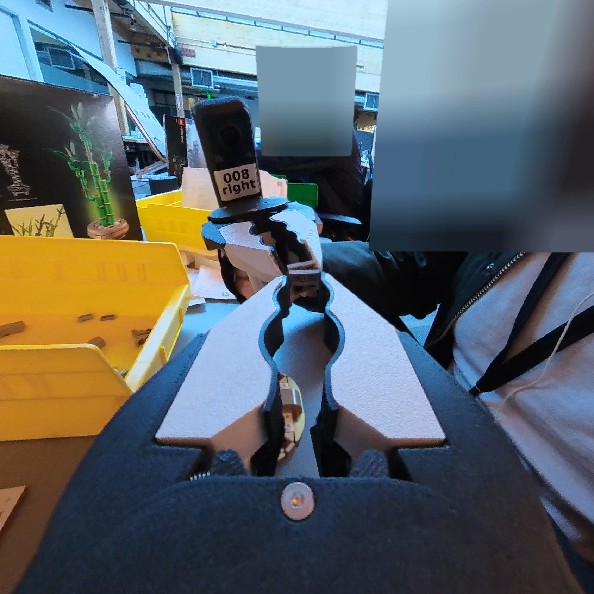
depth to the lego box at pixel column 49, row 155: 39.5 centimetres
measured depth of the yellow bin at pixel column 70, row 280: 36.5 centimetres
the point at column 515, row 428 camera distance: 24.7 centimetres
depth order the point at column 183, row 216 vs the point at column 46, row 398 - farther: The point at column 183, row 216
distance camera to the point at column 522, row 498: 5.1 centimetres
